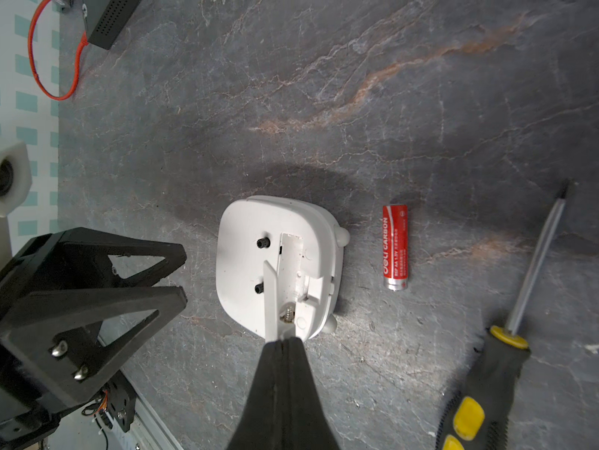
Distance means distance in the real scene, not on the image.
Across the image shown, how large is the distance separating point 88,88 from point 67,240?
13.71 inches

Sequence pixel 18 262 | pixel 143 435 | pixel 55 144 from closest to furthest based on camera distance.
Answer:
pixel 18 262, pixel 143 435, pixel 55 144

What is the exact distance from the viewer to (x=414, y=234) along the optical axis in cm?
16.0

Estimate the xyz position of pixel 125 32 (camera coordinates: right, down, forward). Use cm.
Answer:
(-22.6, -23.3, 30.4)

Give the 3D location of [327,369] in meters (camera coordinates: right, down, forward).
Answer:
(0.020, 0.103, 0.198)

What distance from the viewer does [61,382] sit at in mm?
133

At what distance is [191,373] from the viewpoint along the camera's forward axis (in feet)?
0.943

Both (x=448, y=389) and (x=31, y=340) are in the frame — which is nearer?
(x=31, y=340)

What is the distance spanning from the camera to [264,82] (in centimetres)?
20.4

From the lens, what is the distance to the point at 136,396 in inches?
14.44

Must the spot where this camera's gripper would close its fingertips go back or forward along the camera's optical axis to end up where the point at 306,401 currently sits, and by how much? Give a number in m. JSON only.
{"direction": "back", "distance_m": 0.029}

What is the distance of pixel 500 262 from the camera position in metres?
0.140

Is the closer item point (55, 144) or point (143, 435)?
point (143, 435)

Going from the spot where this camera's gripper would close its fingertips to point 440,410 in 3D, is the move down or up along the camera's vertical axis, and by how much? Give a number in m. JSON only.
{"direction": "down", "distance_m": 0.056}

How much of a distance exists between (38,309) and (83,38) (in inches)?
15.72

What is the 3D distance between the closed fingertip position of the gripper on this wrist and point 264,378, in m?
0.023

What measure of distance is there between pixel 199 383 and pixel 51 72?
0.604 m

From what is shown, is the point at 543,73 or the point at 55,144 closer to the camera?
the point at 543,73

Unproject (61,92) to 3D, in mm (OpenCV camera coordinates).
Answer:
(-446, -230, 432)

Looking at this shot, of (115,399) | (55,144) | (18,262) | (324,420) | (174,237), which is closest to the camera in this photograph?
(324,420)

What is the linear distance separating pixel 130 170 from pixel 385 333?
0.350 m

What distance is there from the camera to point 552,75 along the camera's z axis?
124 millimetres

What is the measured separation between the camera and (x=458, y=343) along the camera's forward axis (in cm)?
15.3

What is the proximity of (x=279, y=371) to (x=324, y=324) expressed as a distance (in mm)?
98

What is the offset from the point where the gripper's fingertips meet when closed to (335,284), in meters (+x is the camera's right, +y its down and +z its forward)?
(0.029, -0.012, 0.073)

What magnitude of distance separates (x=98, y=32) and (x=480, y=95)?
427mm

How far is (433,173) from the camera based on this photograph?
0.497ft
